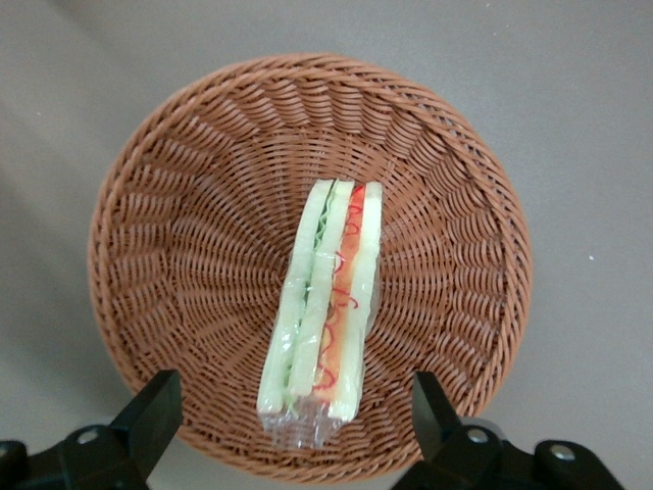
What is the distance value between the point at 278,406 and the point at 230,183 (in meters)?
0.166

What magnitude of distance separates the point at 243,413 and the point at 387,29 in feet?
0.999

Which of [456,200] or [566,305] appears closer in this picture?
[456,200]

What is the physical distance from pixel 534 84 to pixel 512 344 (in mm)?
179

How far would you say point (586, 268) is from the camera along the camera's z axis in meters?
0.297

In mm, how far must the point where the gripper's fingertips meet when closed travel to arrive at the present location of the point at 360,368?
52

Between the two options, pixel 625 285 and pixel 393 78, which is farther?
pixel 625 285

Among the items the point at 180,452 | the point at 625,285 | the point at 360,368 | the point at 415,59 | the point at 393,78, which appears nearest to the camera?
the point at 360,368

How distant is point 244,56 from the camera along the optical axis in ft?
0.929

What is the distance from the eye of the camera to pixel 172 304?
314 mm

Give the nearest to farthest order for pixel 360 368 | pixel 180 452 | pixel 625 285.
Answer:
1. pixel 360 368
2. pixel 625 285
3. pixel 180 452

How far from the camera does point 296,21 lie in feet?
0.905

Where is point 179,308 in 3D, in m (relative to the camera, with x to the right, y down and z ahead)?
(-0.120, 0.047, 0.316)

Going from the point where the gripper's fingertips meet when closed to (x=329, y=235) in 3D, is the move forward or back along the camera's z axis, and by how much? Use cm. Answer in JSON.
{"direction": "forward", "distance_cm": 7.4}

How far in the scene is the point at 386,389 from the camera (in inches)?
12.24

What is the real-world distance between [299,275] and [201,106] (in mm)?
121

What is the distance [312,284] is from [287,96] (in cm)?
12.0

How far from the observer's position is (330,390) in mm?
196

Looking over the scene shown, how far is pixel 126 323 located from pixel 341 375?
0.572 feet

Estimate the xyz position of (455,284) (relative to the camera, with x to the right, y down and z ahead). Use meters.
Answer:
(0.094, 0.025, 0.294)

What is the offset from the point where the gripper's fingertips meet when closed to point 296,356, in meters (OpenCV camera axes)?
(-0.005, 0.002, 0.038)

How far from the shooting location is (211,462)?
14.06 inches

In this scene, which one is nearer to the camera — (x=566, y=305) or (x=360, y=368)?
(x=360, y=368)

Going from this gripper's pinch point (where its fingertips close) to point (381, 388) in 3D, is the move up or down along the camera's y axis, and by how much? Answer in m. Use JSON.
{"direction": "down", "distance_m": 0.057}

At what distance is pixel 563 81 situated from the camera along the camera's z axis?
0.891ft

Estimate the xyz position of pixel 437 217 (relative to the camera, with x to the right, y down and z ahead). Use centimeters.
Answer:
(7.8, -2.3, 28.6)

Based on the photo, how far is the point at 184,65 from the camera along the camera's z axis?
0.943 ft
